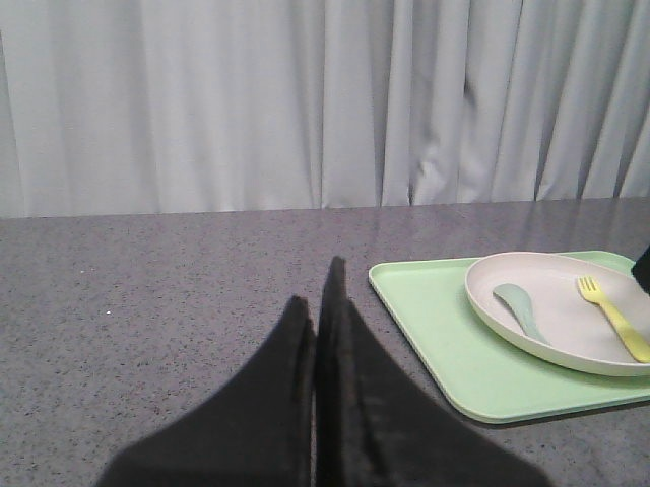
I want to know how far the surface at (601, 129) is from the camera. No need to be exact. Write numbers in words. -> ninety-three centimetres
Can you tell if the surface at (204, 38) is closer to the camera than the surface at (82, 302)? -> no
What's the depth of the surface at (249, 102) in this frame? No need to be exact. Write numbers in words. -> seventy-five centimetres
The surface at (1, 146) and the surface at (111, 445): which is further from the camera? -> the surface at (1, 146)
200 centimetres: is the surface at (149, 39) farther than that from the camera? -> no
